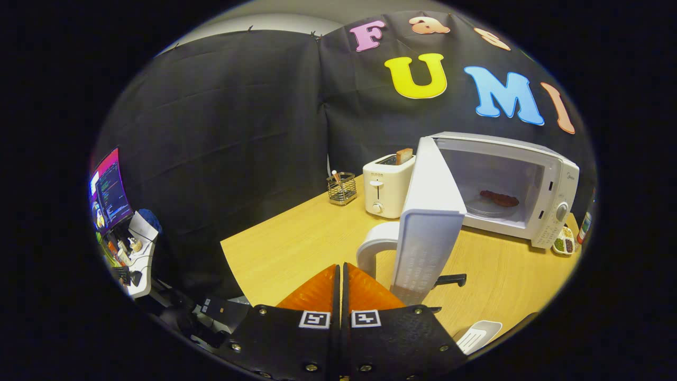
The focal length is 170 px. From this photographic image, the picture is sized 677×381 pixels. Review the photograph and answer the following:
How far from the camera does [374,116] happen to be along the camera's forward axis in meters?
0.796

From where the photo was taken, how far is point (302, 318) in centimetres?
6.1

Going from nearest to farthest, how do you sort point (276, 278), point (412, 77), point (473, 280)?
1. point (473, 280)
2. point (276, 278)
3. point (412, 77)

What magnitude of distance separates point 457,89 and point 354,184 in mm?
669

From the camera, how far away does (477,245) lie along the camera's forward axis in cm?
27.5

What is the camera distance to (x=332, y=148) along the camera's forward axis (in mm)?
1039

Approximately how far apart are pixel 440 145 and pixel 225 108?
874 mm

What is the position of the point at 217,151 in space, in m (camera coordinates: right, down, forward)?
(-0.574, -0.240, 0.613)

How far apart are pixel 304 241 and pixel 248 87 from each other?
2.838 feet

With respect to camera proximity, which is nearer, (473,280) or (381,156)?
(473,280)

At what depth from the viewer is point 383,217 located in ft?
1.566

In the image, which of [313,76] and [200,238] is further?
[313,76]

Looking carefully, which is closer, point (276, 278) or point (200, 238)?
point (276, 278)

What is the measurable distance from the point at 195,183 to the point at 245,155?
11.62 inches

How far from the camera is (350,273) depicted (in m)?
0.124

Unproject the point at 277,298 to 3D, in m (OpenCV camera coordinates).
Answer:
(-0.120, 0.210, 0.248)

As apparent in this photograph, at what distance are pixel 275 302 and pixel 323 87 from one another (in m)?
1.190

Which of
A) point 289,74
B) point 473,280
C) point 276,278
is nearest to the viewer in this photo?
point 473,280

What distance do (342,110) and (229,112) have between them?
0.618 metres

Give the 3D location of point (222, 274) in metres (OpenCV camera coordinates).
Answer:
(-0.698, 0.510, 0.727)

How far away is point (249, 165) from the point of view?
0.741 metres

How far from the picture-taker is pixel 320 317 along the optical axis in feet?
0.207

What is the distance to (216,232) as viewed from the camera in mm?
686
